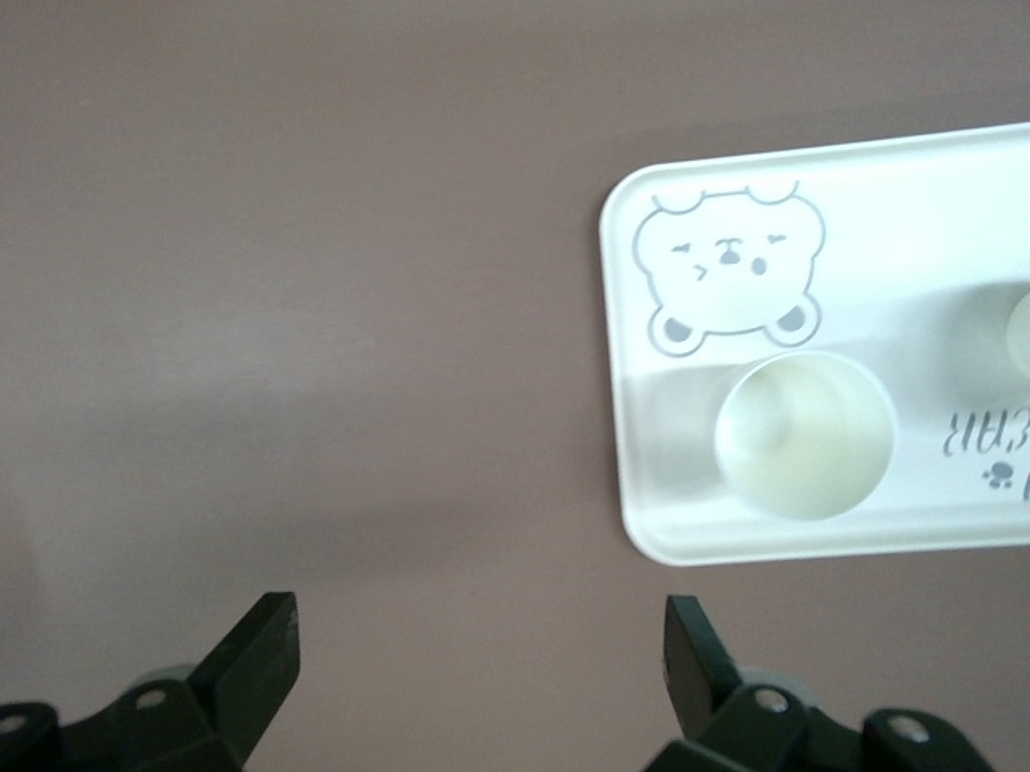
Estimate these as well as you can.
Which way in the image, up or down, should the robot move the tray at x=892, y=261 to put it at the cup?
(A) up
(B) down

B

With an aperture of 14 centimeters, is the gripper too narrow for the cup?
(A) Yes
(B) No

B

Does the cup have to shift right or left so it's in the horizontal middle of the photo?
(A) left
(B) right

A

